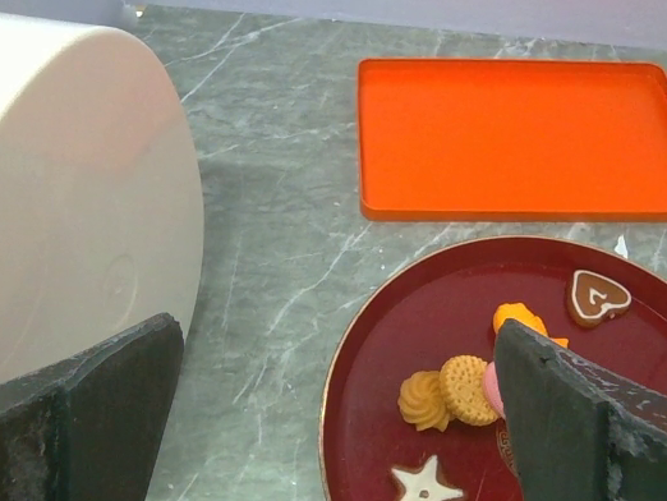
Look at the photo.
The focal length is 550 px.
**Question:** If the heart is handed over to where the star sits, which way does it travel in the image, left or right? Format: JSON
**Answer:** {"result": "left"}

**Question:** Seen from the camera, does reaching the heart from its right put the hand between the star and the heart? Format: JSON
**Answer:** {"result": "no"}

